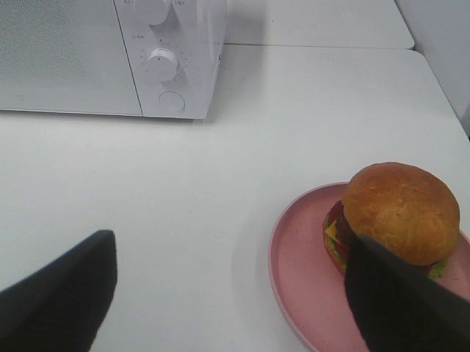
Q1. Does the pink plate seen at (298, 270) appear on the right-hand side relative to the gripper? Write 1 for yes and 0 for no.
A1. 1

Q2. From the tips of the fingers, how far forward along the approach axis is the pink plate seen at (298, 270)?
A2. roughly 20.8 centimetres

